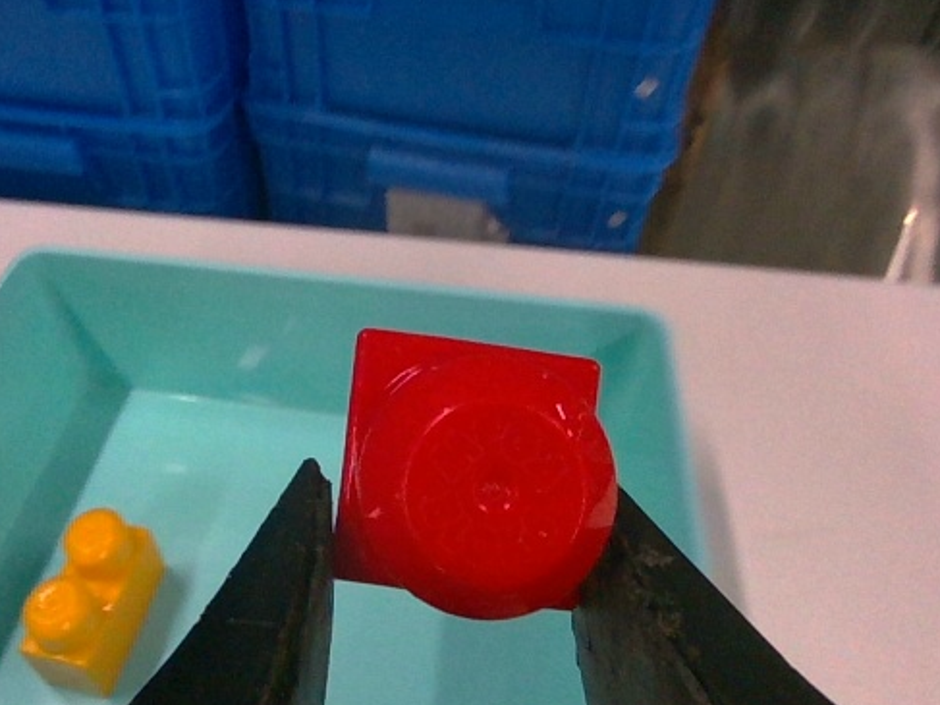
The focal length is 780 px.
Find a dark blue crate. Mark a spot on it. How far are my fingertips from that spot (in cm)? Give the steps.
Where the fingertips would meet: at (441, 493), depth ≈ 10.1 cm
Dark blue crate: at (332, 167), depth ≈ 59.5 cm
Ahead = object depth - fingertip depth = 59.5 - 10.1 = 49.4 cm
Right of the fingertips ≈ -3.9 cm
Down from the fingertips ≈ -13.9 cm
Total distance = √(ahead² + right² + down²) = √(49.4² + (-3.9)² + (-13.9)²) = 51.5 cm
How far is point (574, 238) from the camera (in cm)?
58.2
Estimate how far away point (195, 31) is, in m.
0.518
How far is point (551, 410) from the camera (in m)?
0.085
